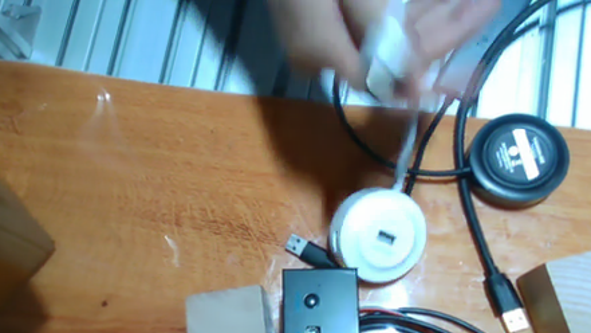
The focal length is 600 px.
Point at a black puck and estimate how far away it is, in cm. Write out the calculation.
Pixel: (519, 148)
Edges: (473, 171), (568, 148)
Apparent size = sqrt((568 - 473)^2 + (171 - 148)^2) = 98 px
Physical size: about 6.0 cm
Distance = focal length * physical size / apparent size = 600 * 6.0 / 98 = 36.7 cm
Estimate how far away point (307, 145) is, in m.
0.439
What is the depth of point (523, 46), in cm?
43.2
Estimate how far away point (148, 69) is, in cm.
48.2
